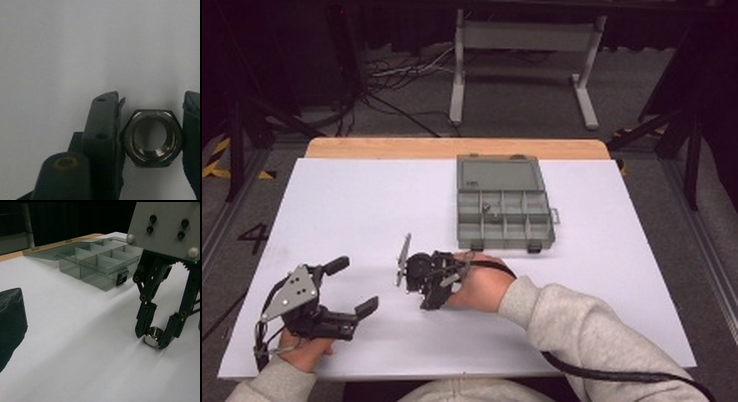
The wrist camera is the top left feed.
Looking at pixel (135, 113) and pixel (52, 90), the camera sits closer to pixel (135, 113).
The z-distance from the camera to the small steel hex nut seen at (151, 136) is 4 in.
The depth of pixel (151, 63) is 4 in.
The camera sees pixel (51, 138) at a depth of 5 in.
